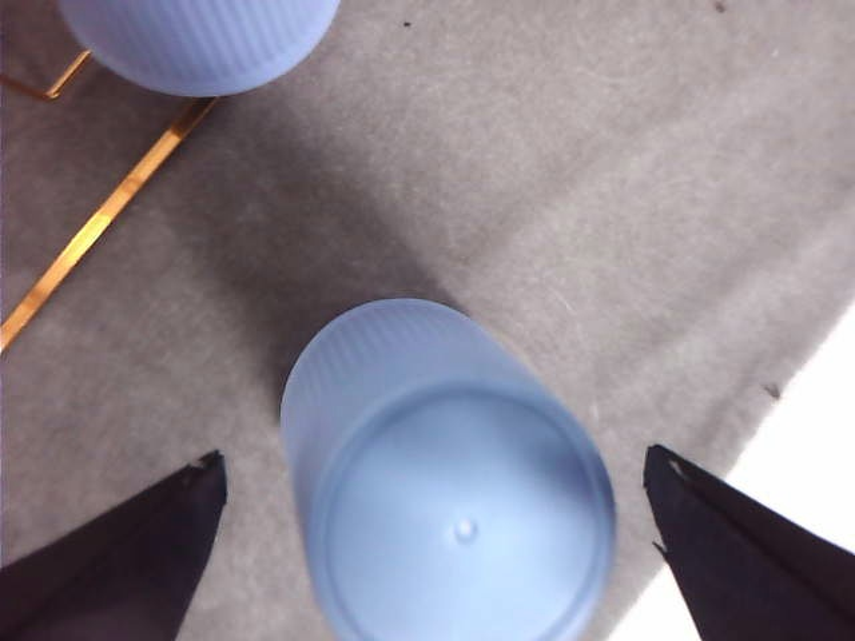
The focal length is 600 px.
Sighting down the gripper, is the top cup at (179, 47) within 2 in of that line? no
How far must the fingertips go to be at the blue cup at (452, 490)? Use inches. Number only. 0.9
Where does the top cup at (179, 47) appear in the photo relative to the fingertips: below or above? above
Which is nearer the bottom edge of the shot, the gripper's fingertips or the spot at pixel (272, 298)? the gripper's fingertips
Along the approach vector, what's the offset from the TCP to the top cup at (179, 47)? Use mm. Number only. 69
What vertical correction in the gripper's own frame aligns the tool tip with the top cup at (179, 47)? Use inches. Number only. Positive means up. 3.2
